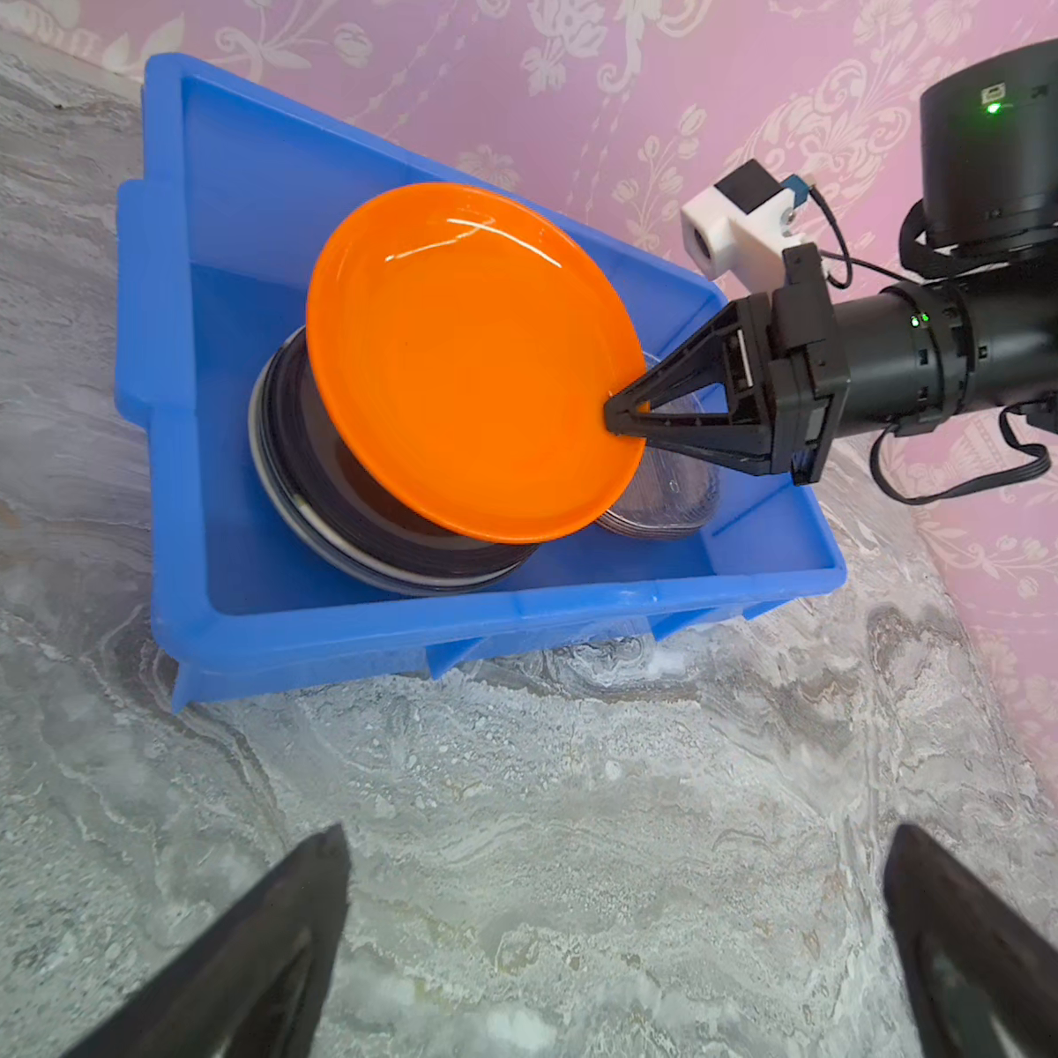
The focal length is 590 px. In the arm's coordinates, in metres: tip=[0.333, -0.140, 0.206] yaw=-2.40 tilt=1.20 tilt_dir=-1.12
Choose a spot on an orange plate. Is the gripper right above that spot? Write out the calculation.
Orange plate: at (473, 346)
Going straight down, the gripper lands at: (306, 931)
Offset right in the picture ≈ -0.013 m (measured in the arm's xy plane; from this camera angle, the point appears right of the landing spot)
Offset up in the picture ≈ 0.198 m
Picture right, in the arm's axes = (cos(yaw), sin(yaw)) = (cos(-2.40), sin(-2.40)) = (-0.737, -0.675)
Picture up, in the arm's axes = (-sin(yaw), cos(yaw)) = (0.675, -0.737)
Move = offset right * picture right + offset up * picture up = -0.013 * (-0.737, -0.675) + 0.198 * (0.675, -0.737) = (0.143, -0.137) m
Goal = tip + move = (0.333, -0.140) + (0.143, -0.137) = (0.476, -0.277) m
Length of the move = sqrt(0.143^2 + (-0.137)^2) = 0.198 m
Lined up (within 0.02 m)? 0.198 >= 0.02, so no
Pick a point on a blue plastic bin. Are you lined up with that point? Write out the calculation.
Blue plastic bin: at (262, 170)
Going straight down, the gripper lands at: (306, 931)
Offset right in the picture ≈ -0.117 m
Offset up in the picture ≈ 0.273 m
Picture right, in the arm's axes = (cos(yaw), sin(yaw)) = (cos(-2.40), sin(-2.40)) = (-0.737, -0.675)
Picture up, in the arm's axes = (-sin(yaw), cos(yaw)) = (0.675, -0.737)
Move = offset right * picture right + offset up * picture up = -0.117 * (-0.737, -0.675) + 0.273 * (0.675, -0.737) = (0.271, -0.122) m
Goal = tip + move = (0.333, -0.140) + (0.271, -0.122) = (0.604, -0.262) m
Length of the move = sqrt(0.271^2 + (-0.122)^2) = 0.297 m
Lined up (within 0.02 m)? 0.297 >= 0.02, so no
